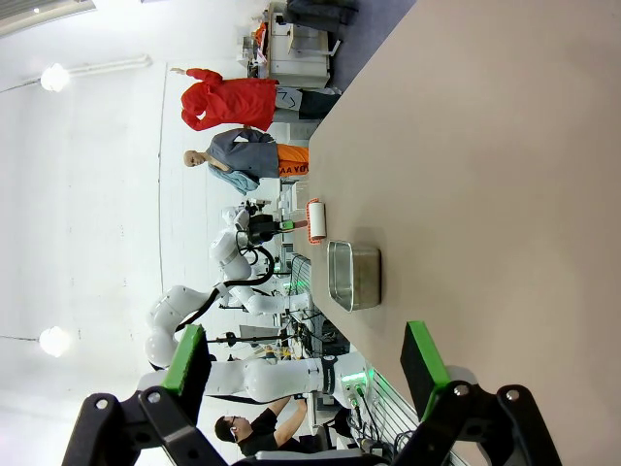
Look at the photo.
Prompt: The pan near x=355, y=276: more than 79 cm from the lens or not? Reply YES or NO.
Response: NO

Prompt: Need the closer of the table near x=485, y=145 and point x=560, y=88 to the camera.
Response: point x=560, y=88

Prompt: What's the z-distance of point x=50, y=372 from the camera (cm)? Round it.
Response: 364

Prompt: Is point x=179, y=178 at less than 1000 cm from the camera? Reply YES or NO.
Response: YES

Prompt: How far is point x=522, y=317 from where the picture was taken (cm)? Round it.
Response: 27

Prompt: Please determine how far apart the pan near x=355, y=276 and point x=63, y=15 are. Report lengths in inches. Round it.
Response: 176

